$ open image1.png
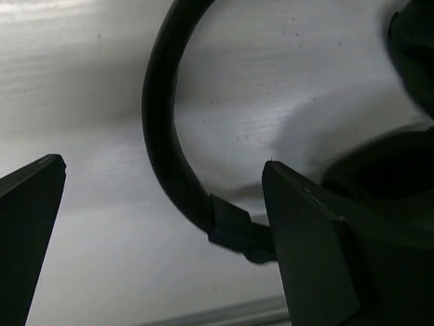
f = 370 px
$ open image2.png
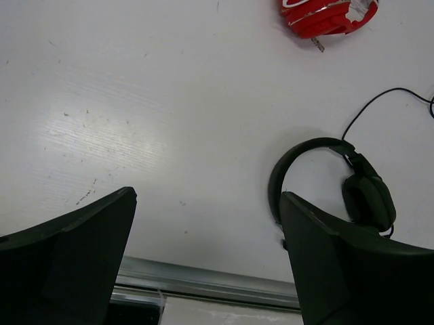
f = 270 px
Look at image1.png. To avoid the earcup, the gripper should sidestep left.
